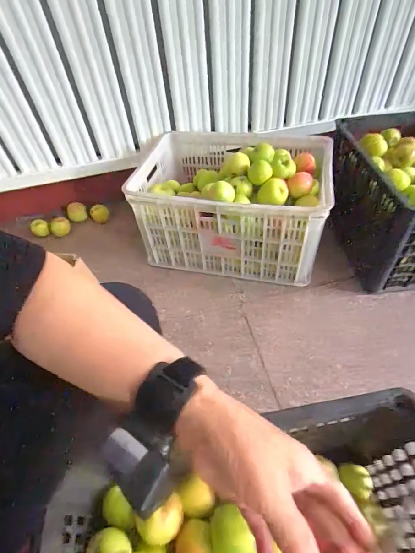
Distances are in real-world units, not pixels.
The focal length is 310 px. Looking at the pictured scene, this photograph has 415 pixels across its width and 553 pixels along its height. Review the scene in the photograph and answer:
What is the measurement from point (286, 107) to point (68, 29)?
89.2 cm

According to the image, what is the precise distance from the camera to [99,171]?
108.8 cm

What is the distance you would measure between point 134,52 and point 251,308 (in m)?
1.150

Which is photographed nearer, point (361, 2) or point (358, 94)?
point (361, 2)

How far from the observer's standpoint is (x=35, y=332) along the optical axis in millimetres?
259

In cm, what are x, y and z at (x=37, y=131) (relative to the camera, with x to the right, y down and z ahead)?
(-55.6, -47.7, 100.4)

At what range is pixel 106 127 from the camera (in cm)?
118.9

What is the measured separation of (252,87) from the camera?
49.91 inches

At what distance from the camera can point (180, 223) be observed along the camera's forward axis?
0.857 metres

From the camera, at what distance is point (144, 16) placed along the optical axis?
1.054 m

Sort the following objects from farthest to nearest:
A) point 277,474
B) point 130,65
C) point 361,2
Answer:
point 130,65, point 361,2, point 277,474

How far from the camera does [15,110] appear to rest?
0.968 metres

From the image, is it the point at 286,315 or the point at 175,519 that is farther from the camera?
the point at 286,315

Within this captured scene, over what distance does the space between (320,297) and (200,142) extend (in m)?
0.642

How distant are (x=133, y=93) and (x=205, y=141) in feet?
2.177

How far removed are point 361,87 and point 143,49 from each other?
0.851 metres

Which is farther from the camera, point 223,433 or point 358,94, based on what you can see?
point 358,94

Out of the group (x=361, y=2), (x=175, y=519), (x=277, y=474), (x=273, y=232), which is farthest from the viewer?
(x=361, y=2)

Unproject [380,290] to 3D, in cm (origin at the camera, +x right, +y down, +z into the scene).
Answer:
(47.9, 3.9, 84.7)

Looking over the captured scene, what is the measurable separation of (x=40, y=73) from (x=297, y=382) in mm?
1196

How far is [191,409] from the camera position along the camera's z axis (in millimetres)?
214

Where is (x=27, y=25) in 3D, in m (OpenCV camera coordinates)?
(-0.507, -0.709, 0.864)

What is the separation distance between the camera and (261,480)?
0.189m
